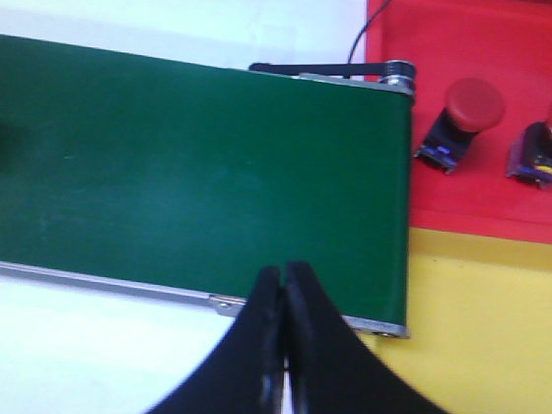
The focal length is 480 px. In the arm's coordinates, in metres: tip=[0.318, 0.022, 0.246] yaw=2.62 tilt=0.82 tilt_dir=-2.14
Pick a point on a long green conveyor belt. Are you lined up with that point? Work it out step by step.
Long green conveyor belt: pixel (120, 167)
Going straight down, the gripper lands at: (277, 373)
Gap right in the image ≈ -0.095 m
Gap up in the image ≈ 0.111 m
Image right, in the arm's axes = (cos(yaw), sin(yaw)) = (cos(2.62), sin(2.62)) = (-0.867, 0.498)
Image up, in the arm's axes = (-sin(yaw), cos(yaw)) = (-0.498, -0.867)
Move = gap right × image right + gap up × image up = -0.095 × (-0.867, 0.498) + 0.111 × (-0.498, -0.867) = (0.027, -0.144) m
Target = tip + move = (0.318, 0.022) + (0.027, -0.144) = (0.345, -0.122) m
Distance to move = √(0.027² + (-0.144)²) = 0.147 m
Lined up (within 0.02 m)? 0.147 ≥ 0.02, so no
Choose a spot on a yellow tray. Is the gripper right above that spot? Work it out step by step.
Yellow tray: pixel (504, 344)
Going straight down, the gripper lands at: (277, 373)
Gap right in the image ≈ 0.153 m
Gap up in the image ≈ 0.017 m
Image right, in the arm's axes = (cos(yaw), sin(yaw)) = (cos(2.62), sin(2.62)) = (-0.867, 0.498)
Image up, in the arm's axes = (-sin(yaw), cos(yaw)) = (-0.498, -0.867)
Move = gap right × image right + gap up × image up = 0.153 × (-0.867, 0.498) + 0.017 × (-0.498, -0.867) = (-0.141, 0.061) m
Target = tip + move = (0.318, 0.022) + (-0.141, 0.061) = (0.177, 0.083) m
Distance to move = √((-0.141)² + 0.061²) = 0.154 m
Lined up (within 0.02 m)? 0.154 ≥ 0.02, so no
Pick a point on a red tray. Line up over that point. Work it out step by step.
Red tray: pixel (511, 22)
Going straight down, the gripper lands at: (277, 373)
Gap right in the image ≈ 0.210 m
Gap up in the image ≈ 0.287 m
Image right, in the arm's axes = (cos(yaw), sin(yaw)) = (cos(2.62), sin(2.62)) = (-0.867, 0.498)
Image up, in the arm's axes = (-sin(yaw), cos(yaw)) = (-0.498, -0.867)
Move = gap right × image right + gap up × image up = 0.210 × (-0.867, 0.498) + 0.287 × (-0.498, -0.867) = (-0.325, -0.144) m
Target = tip + move = (0.318, 0.022) + (-0.325, -0.144) = (-0.007, -0.122) m
Distance to move = √((-0.325)² + (-0.144)²) = 0.355 m
Lined up before the move (within 0.02 m)? 0.355 ≥ 0.02, so no
